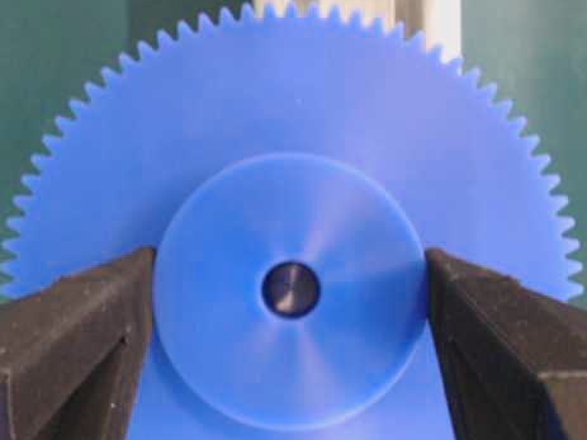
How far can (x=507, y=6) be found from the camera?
0.772 ft

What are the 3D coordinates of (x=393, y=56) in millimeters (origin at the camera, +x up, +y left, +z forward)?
(37, -23, 184)

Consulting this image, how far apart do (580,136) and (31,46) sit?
0.550 feet

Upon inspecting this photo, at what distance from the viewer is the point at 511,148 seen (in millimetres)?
185

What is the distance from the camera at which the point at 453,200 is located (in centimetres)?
18.4

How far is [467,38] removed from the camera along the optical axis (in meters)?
0.23

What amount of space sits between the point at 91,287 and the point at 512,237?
9.9 cm

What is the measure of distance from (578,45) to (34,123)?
0.540 ft

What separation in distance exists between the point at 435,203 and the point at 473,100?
0.083ft

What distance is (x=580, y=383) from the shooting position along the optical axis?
0.284 feet

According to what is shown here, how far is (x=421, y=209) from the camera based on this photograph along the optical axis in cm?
18.4

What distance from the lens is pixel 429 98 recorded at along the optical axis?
0.18 m

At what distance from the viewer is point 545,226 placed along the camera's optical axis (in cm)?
18.5

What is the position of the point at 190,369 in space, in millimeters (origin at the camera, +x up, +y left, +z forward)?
(-30, 21, 164)

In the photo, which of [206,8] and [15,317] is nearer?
[15,317]

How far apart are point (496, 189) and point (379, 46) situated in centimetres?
4.2

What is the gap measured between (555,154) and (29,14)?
0.17m

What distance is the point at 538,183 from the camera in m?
0.18

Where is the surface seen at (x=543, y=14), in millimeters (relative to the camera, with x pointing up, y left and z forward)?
(60, -73, 234)

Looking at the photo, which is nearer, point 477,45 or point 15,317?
point 15,317
